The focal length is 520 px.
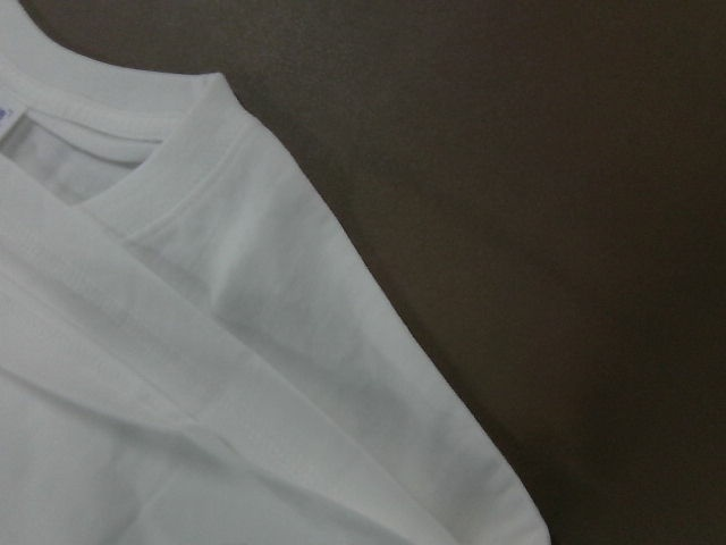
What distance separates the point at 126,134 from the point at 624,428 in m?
0.196

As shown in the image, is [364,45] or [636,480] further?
[364,45]

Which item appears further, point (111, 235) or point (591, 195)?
point (111, 235)

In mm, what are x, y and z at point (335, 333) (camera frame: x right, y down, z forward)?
(-10, 21, 176)

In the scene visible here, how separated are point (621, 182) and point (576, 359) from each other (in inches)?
2.30

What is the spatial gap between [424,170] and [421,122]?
1.7cm

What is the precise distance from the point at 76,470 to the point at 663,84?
0.784ft

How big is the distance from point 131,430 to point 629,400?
0.541ft

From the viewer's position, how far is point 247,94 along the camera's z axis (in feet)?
0.631

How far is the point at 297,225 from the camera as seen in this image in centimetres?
18.2

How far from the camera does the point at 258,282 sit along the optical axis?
0.183m

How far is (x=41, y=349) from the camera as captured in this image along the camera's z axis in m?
0.191

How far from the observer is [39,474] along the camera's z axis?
187 millimetres

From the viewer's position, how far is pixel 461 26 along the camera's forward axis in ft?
0.601

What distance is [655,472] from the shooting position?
156mm

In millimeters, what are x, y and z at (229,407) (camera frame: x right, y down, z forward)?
(-46, 46, 179)

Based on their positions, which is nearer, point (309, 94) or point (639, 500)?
point (639, 500)

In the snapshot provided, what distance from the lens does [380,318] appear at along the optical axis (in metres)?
0.174

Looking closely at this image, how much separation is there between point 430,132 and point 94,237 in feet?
0.416

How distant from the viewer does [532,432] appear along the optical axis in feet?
0.536

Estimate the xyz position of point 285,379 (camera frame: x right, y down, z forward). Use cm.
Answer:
(-2.7, 3.7, 17.7)
